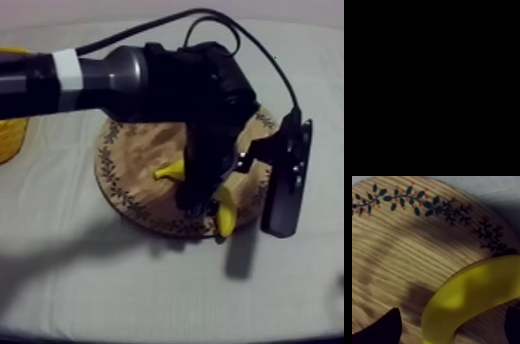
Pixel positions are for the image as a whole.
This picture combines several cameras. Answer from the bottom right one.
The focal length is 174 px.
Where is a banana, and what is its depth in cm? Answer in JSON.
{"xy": [487, 287], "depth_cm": 12.5}
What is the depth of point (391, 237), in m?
0.163
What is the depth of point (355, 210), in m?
0.159
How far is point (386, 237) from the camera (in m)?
0.164
